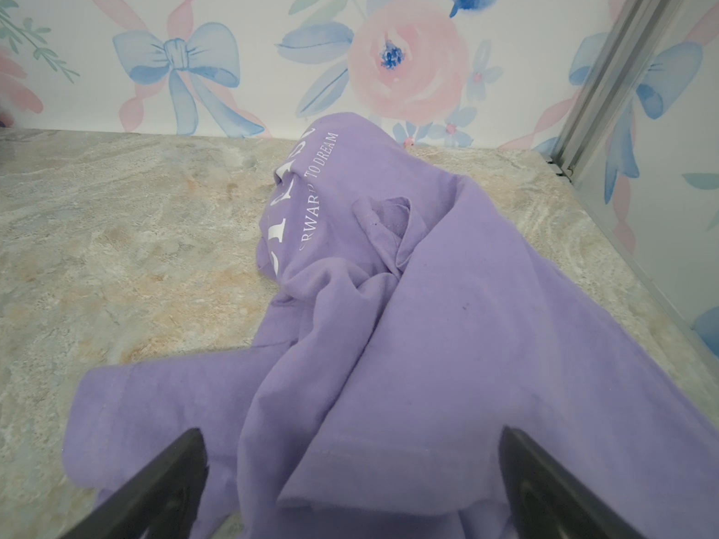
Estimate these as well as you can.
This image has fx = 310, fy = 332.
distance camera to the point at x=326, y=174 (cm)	23.2
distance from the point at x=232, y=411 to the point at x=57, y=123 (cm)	49.4
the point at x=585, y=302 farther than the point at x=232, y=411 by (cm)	6.9
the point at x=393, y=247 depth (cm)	20.2
